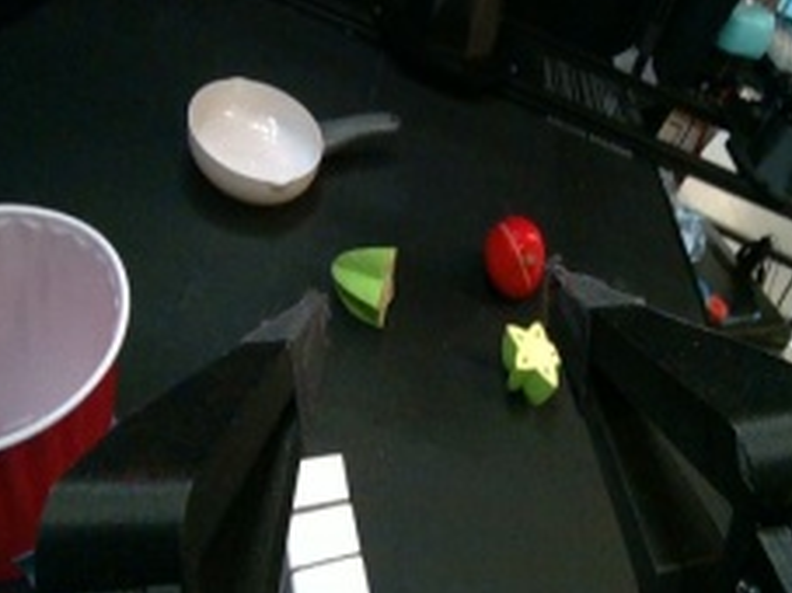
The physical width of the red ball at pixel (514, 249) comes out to 50 mm.
